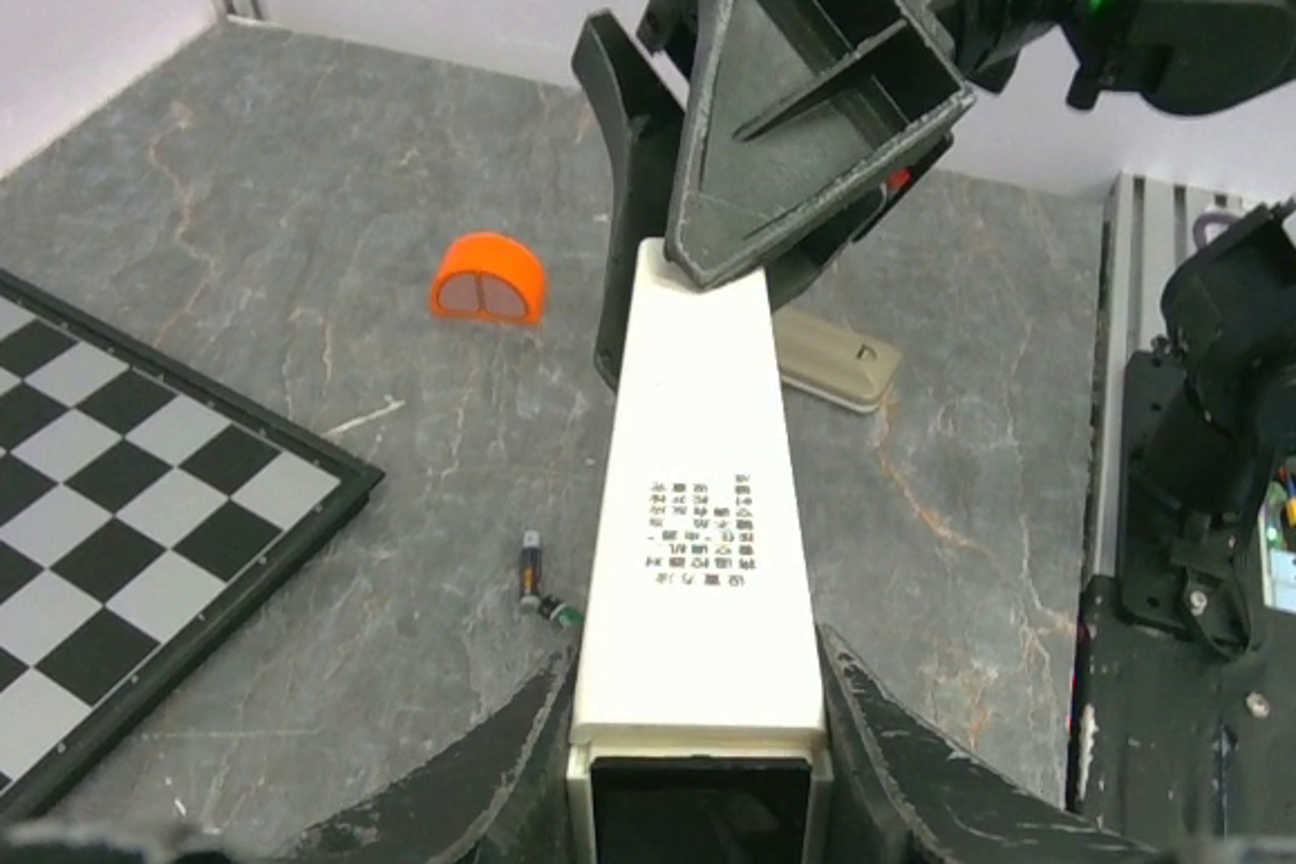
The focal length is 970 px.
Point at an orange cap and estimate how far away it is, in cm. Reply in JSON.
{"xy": [486, 287], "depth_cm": 56.2}
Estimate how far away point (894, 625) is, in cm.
45.9
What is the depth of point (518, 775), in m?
0.090
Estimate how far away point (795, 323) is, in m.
0.571
